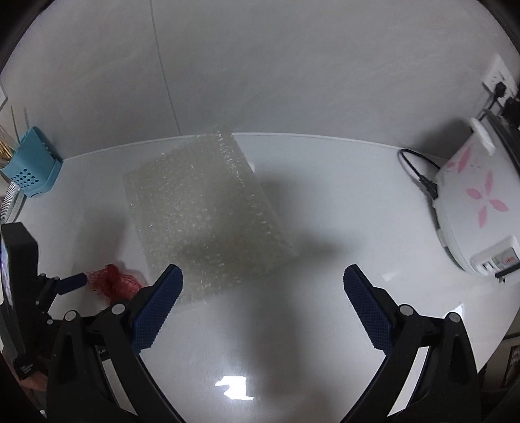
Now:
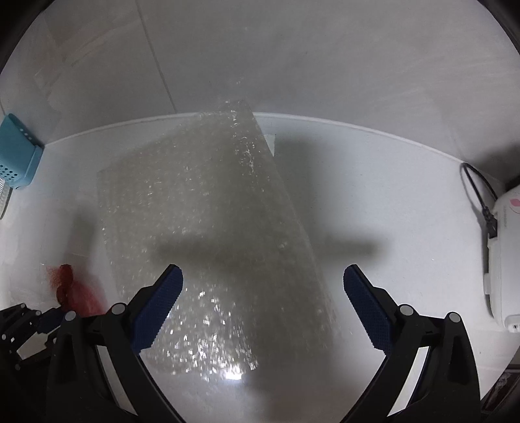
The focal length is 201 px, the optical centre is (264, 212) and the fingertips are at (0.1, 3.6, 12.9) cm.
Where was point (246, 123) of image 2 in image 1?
[228, 141]
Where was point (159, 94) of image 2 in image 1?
[168, 119]
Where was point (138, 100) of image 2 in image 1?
[153, 125]
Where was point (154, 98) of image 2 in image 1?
[164, 122]
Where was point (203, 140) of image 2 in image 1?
[201, 154]
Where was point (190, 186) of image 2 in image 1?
[195, 191]
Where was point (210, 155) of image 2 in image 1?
[207, 166]
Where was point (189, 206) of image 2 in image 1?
[196, 209]
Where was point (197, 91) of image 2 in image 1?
[195, 120]
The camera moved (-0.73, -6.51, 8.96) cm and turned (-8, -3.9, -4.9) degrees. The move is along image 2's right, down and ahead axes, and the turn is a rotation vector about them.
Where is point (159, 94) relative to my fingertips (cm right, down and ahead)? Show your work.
Match in image 1: (168, 119)
Lens distortion: too large to triangulate
Depth by eye ≈ 15.3 cm
Right of the camera ≈ -10.4 cm
Down from the camera ≈ -11.6 cm
Offset = (right, down, depth) − fingertips = (-10.4, -11.6, 15.3) − (0.1, 3.6, 12.9) = (-10.5, -15.2, 2.4) cm
Would the fingertips close on that exact spot? no
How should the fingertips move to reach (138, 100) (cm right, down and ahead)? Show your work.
Match in image 1: (153, 125)
Lens distortion: too large to triangulate
Depth by eye ≈ 15.6 cm
Right of the camera ≈ -13.3 cm
Down from the camera ≈ -11.7 cm
Offset = (right, down, depth) − fingertips = (-13.3, -11.7, 15.6) − (0.1, 3.6, 12.9) = (-13.4, -15.3, 2.7) cm
Would the fingertips close on that exact spot? no
